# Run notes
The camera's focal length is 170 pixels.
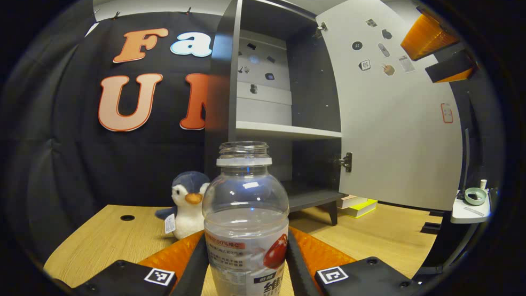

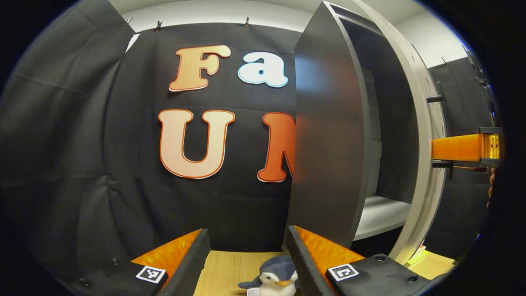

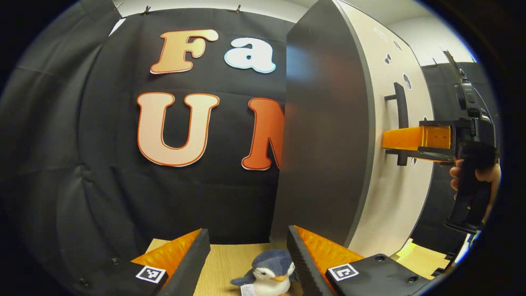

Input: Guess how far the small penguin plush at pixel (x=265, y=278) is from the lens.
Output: 26.4cm
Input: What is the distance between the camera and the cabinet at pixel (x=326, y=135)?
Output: 31.0cm
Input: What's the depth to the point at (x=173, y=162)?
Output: 52.7cm
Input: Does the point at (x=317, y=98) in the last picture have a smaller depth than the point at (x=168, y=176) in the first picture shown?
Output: yes
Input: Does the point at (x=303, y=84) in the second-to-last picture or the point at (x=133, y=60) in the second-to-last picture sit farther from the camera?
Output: the point at (x=133, y=60) in the second-to-last picture
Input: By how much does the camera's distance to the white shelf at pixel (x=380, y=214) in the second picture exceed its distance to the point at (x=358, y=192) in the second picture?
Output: 9.7cm
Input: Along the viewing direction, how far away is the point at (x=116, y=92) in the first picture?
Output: 49.8cm
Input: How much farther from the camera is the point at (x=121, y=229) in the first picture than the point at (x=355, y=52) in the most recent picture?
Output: 10.2cm
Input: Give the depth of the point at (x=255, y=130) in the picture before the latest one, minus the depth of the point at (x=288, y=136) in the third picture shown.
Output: 15.2cm
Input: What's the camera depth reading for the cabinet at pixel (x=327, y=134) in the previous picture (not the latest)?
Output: 33.7cm
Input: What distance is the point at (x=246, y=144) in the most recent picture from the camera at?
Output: 59.0cm
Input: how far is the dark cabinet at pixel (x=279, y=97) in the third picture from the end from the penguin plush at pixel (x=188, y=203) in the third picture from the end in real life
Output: 56.4cm
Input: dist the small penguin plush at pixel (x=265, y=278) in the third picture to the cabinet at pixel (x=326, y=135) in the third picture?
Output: 36.3cm
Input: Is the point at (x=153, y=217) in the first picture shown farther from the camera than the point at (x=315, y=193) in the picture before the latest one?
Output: yes
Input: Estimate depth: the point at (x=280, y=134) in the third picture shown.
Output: 61.5cm
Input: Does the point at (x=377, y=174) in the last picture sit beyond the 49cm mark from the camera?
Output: no
